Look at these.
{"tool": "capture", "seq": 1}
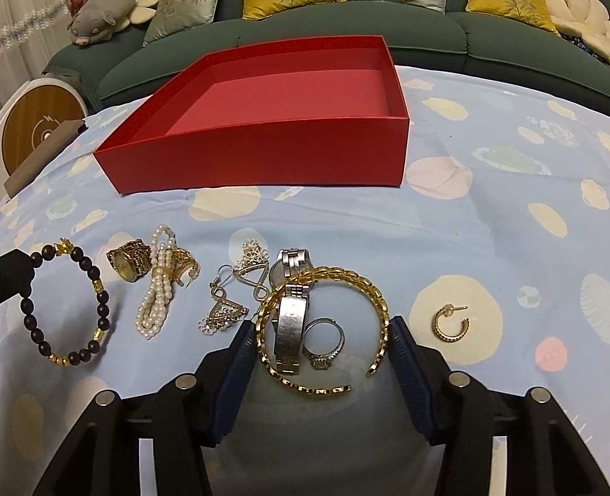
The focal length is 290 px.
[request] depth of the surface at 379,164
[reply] 0.171 m
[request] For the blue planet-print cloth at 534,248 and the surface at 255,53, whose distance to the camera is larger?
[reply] the surface at 255,53
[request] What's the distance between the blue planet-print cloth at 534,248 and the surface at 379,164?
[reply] 0.110 m
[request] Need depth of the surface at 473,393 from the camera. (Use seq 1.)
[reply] 0.060 m
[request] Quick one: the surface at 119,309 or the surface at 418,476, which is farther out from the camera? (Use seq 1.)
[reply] the surface at 119,309
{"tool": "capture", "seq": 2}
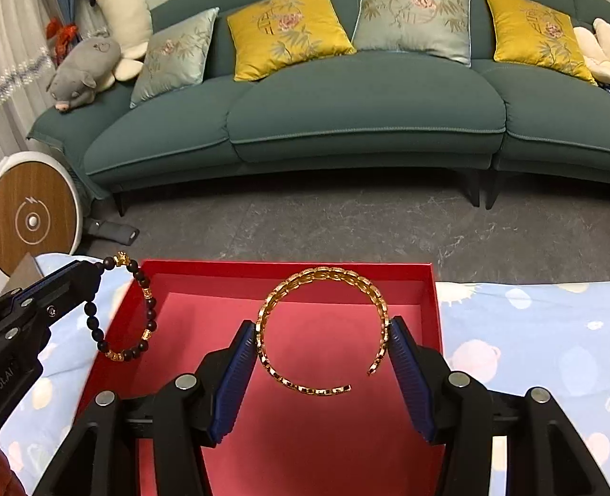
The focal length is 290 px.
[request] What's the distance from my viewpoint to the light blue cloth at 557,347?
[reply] 0.151 m
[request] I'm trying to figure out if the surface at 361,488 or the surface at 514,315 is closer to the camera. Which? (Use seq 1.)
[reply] the surface at 361,488
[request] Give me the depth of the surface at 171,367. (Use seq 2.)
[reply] 0.210 m
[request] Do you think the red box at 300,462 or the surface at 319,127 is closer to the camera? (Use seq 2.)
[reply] the red box at 300,462
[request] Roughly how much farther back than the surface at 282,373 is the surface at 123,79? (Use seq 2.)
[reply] 0.787 m
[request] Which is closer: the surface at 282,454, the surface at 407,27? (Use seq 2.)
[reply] the surface at 282,454
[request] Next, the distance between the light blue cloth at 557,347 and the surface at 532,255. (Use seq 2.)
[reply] 0.640 m
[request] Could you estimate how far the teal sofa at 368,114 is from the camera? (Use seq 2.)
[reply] 0.598 m
